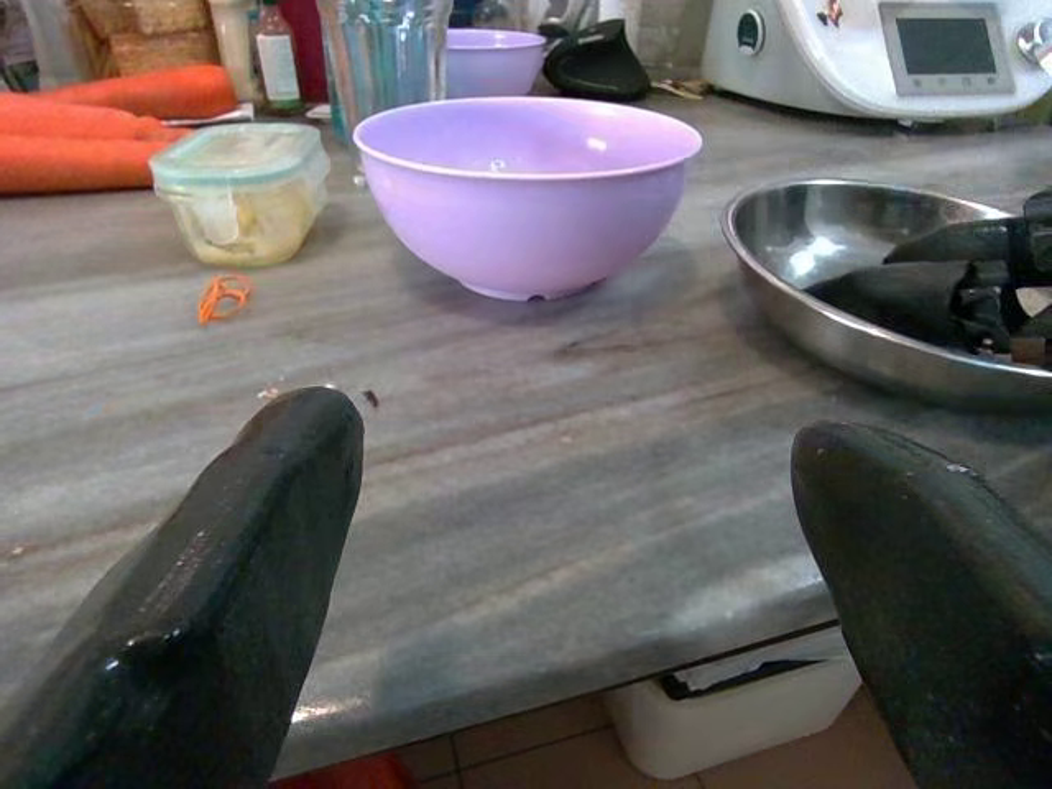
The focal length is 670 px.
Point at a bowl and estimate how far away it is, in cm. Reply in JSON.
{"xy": [526, 188], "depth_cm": 21.5}
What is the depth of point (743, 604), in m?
0.154
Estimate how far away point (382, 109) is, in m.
0.387
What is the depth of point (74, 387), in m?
0.226
